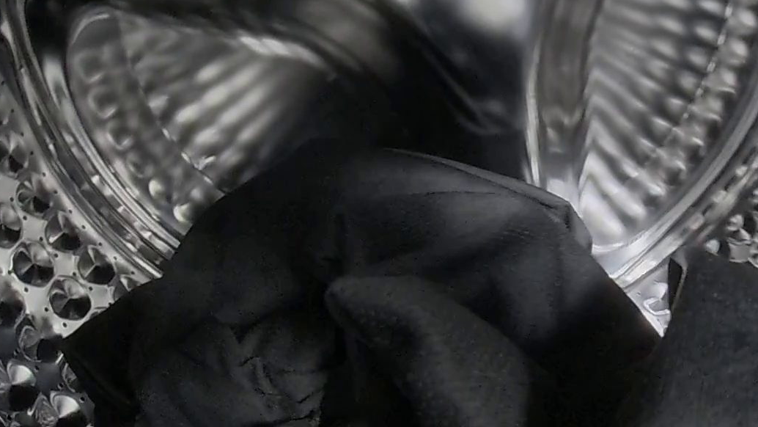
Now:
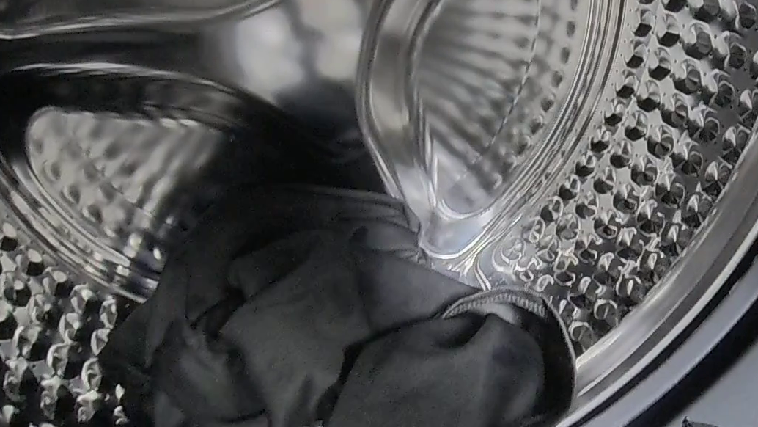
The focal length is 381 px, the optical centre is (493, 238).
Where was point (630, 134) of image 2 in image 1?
out of view
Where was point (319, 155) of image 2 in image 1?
[457, 114]
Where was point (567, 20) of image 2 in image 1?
[751, 21]
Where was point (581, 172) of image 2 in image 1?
[755, 206]
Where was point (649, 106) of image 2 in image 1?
out of view
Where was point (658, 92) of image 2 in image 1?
out of view
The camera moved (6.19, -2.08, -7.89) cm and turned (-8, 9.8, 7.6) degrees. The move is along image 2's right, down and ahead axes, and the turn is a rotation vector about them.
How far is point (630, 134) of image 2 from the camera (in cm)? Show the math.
In image 1: out of view, so can't triangulate
Estimated depth ≈ 30.9 cm
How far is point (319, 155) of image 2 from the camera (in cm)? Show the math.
In image 1: (457, 114)
Lens distortion: too large to triangulate
Estimated depth ≈ 24.2 cm
